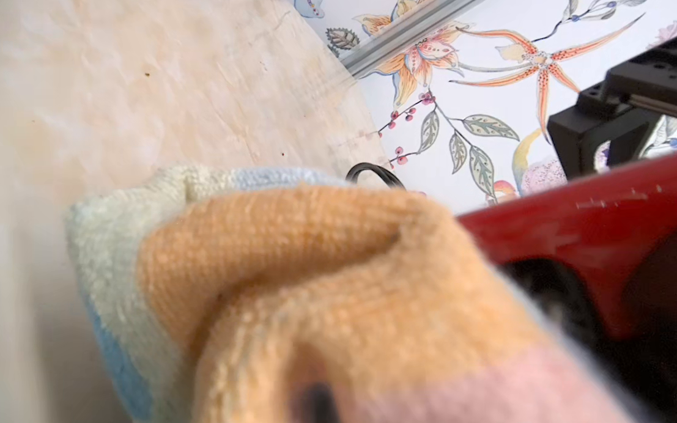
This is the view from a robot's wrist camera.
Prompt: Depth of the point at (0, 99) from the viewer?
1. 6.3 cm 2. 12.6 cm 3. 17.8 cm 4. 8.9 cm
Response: 2

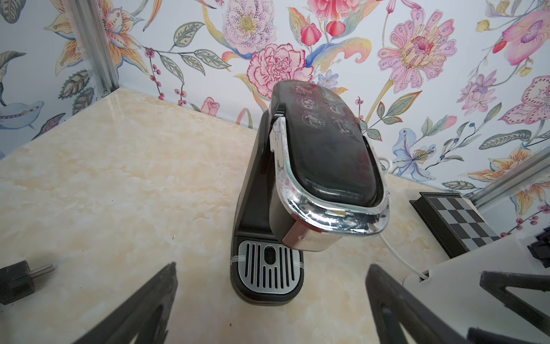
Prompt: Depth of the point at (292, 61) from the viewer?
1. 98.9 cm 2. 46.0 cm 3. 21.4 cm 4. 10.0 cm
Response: 2

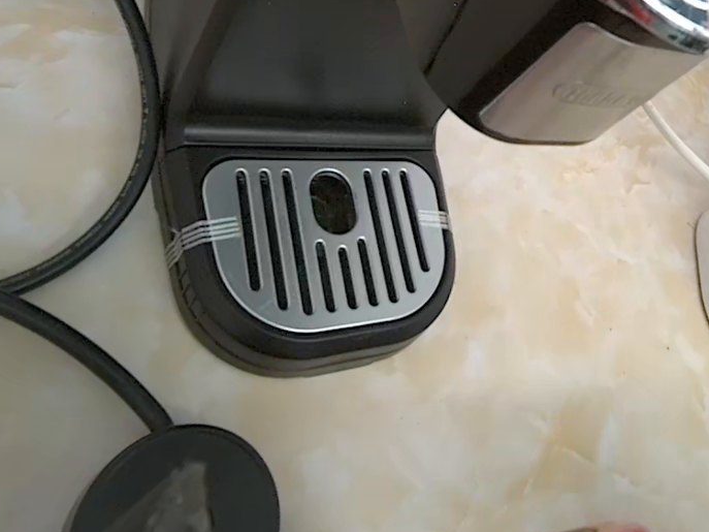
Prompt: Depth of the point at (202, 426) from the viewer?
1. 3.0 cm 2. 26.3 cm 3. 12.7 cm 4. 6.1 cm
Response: 2

